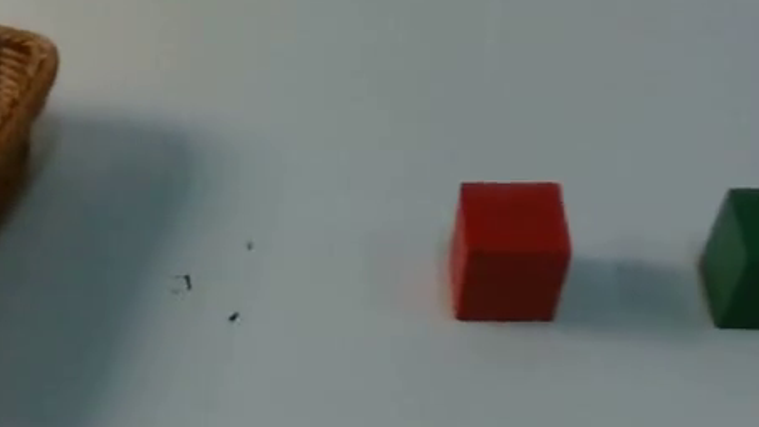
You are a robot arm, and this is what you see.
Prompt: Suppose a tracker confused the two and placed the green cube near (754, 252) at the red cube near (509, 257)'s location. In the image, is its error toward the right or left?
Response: left

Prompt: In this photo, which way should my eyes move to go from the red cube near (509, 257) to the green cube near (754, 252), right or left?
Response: right

